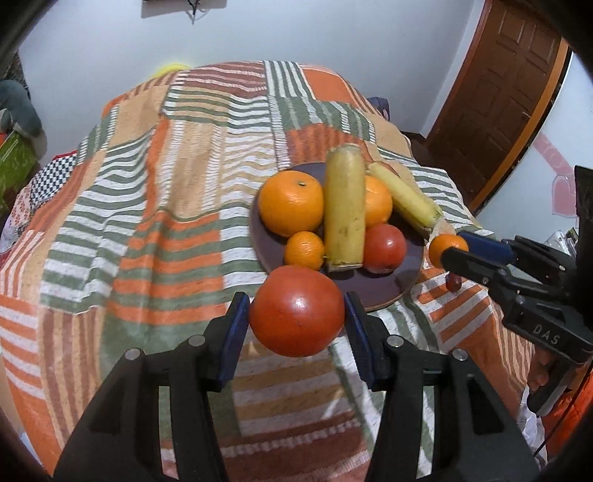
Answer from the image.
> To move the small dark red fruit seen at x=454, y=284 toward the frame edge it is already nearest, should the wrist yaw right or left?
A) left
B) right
A
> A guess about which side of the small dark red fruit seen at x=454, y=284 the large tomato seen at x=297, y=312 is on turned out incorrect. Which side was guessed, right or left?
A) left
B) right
B
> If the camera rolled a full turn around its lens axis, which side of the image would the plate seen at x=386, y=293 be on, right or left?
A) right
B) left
A
